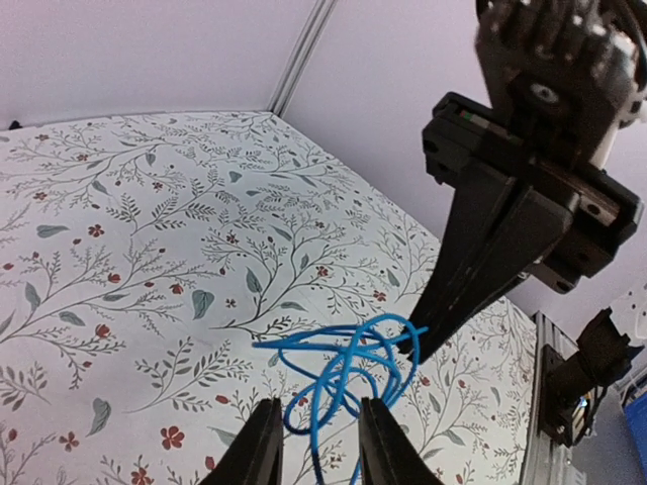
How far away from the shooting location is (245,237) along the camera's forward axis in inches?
14.54

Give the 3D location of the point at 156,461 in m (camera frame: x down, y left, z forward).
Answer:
(0.139, 0.102, 0.166)

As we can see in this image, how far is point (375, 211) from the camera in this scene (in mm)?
567

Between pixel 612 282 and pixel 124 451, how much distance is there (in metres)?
0.751

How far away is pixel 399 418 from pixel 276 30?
69.3 centimetres

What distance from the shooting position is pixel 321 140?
756 millimetres

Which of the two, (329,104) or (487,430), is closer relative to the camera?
(487,430)

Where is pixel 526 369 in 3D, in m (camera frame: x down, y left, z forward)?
(0.191, -0.299, 0.415)

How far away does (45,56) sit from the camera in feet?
1.017

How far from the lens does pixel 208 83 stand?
0.583 m

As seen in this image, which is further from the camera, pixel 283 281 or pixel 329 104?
pixel 329 104

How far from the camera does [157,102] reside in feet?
1.707

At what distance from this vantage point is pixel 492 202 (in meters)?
0.113

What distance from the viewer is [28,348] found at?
0.170 meters

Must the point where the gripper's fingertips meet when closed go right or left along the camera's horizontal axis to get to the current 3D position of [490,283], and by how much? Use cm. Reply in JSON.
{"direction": "right", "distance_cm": 6.0}

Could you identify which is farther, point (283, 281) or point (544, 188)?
point (283, 281)

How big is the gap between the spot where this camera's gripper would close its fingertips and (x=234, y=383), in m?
0.167

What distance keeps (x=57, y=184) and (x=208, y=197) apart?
0.180 meters

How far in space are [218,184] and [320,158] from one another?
27.0 cm

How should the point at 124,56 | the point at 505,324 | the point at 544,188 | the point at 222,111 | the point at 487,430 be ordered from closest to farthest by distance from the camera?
the point at 544,188
the point at 487,430
the point at 124,56
the point at 505,324
the point at 222,111

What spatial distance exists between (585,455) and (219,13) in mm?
893

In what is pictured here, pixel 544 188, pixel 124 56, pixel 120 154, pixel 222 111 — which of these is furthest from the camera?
pixel 222 111

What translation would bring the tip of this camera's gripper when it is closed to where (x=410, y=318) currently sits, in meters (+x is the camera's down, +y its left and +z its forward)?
(-0.020, -0.035, 0.034)

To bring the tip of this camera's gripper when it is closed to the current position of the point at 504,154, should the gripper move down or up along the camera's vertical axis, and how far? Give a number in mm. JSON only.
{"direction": "up", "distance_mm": 84}

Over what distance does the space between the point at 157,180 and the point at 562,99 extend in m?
0.401

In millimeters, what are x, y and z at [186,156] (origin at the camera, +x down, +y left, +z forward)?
(-112, 184, 442)

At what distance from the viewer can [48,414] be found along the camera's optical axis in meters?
0.149
